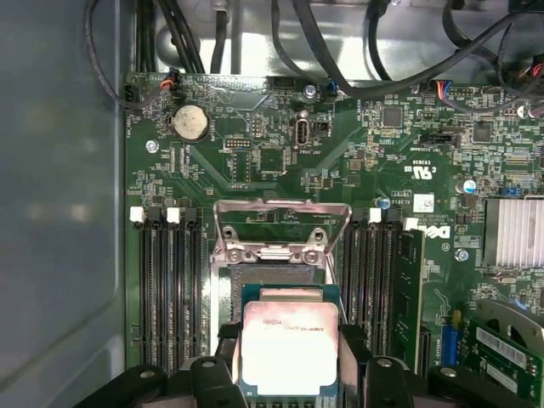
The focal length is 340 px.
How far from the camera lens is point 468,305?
21.9cm

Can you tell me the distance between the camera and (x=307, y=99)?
0.682ft

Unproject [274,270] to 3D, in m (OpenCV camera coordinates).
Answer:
(0.001, 0.039, 0.208)

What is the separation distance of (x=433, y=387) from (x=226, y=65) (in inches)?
8.07

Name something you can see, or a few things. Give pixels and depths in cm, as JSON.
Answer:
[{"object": "socket", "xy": [270, 274], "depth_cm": 20.8}]

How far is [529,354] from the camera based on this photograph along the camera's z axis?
15.5cm

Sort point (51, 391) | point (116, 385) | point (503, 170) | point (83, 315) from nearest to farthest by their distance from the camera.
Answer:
1. point (116, 385)
2. point (51, 391)
3. point (83, 315)
4. point (503, 170)

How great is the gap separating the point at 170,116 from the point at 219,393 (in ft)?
0.54

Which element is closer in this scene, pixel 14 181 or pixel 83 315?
pixel 14 181

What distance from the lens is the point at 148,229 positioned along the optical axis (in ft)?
0.66

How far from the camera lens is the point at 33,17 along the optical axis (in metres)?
0.12

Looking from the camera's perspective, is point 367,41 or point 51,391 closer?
point 51,391

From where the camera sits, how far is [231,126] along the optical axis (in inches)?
8.14

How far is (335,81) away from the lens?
0.18m

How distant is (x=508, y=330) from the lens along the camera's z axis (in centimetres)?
17.1

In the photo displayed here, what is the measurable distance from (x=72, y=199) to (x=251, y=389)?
118 millimetres

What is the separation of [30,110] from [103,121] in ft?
0.20

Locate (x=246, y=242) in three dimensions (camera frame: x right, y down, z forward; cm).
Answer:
(-1.6, 2.1, 20.9)
